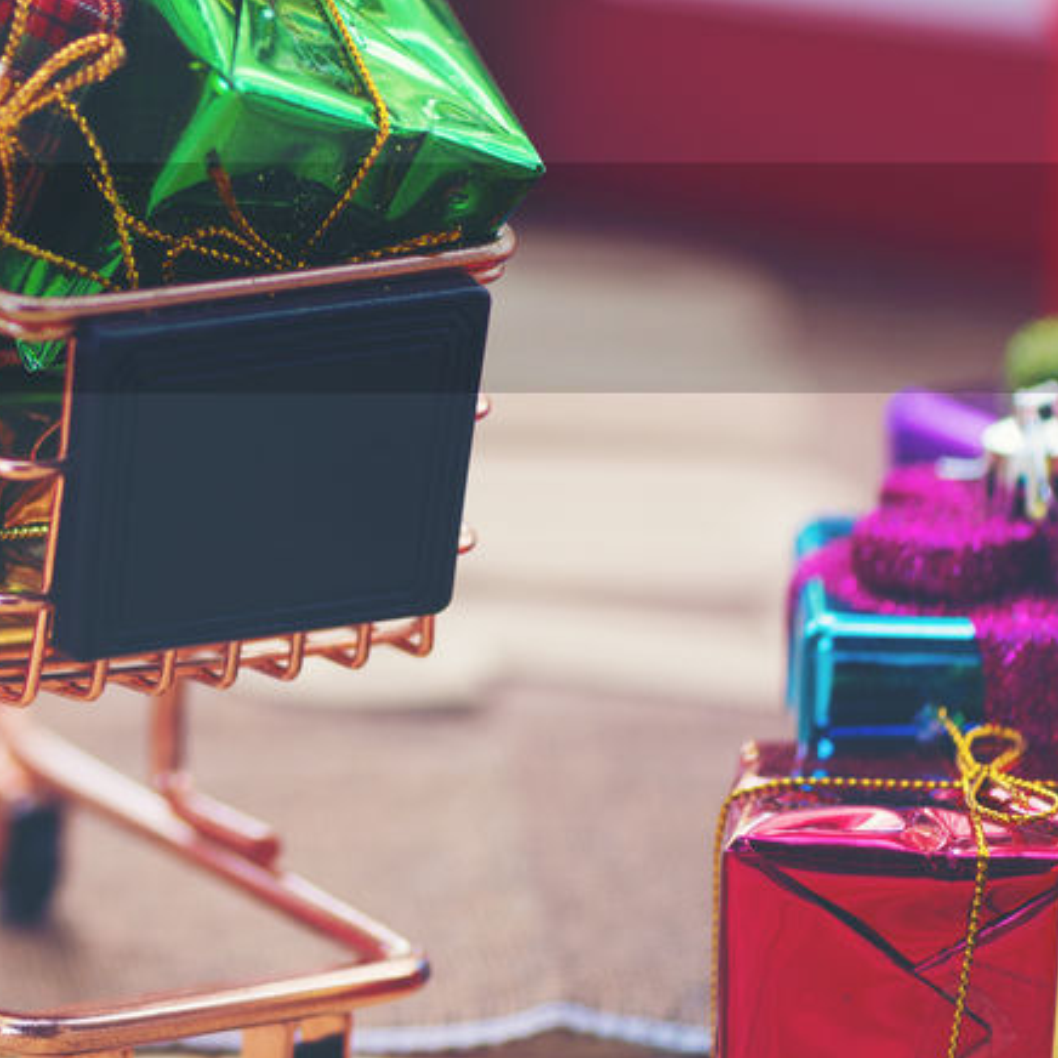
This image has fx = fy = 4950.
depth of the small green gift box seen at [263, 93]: 37.6 centimetres
